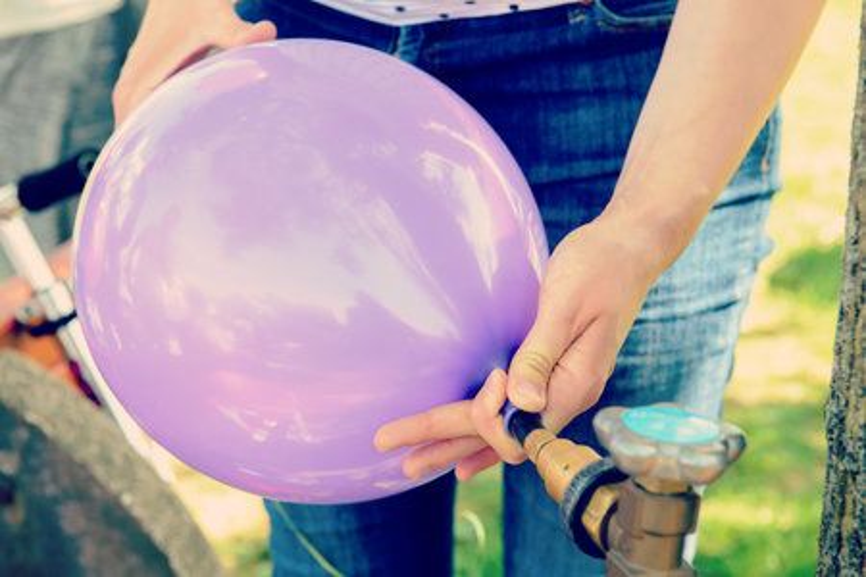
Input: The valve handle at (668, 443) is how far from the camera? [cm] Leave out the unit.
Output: 66.0
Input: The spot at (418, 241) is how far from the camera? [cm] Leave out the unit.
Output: 80.7
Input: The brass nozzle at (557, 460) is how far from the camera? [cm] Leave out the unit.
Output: 74.9
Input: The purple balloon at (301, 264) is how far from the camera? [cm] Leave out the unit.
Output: 78.5
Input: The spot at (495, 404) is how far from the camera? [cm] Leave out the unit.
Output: 79.3
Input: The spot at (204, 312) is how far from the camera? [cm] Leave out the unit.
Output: 79.8
